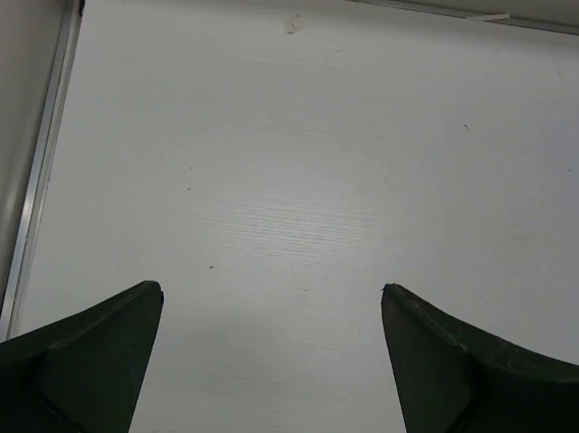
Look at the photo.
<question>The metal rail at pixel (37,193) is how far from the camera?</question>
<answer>Around 45.5 cm.</answer>
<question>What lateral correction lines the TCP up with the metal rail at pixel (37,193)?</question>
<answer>Close to 27.9 cm left.</answer>
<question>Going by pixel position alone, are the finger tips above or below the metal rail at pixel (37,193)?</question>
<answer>In the shot, the finger tips are below the metal rail at pixel (37,193).</answer>
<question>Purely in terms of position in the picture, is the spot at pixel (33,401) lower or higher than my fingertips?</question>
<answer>In the picture, the spot at pixel (33,401) appears lower than the fingertips.</answer>
